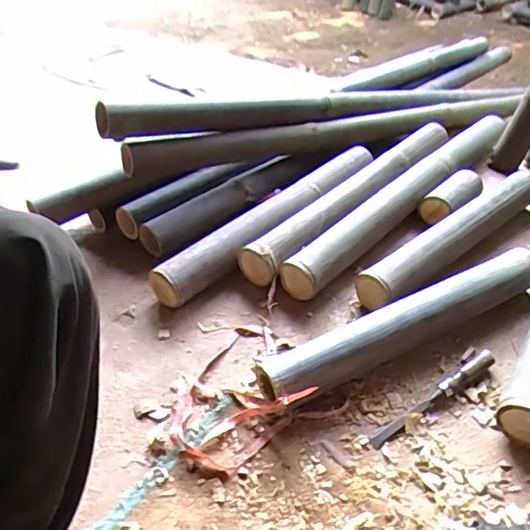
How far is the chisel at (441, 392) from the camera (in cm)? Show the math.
Endpoints: (372, 446), (492, 355)
Actual span ≈ 21.8 cm
Span in pixels = √((492 - 372)² + (446 - 355)²) = 151 px
Focal length ≈ 510 px
Distance = focal length · actual span / span in pixels = 510 · 21.8 / 151 = 73.6 cm
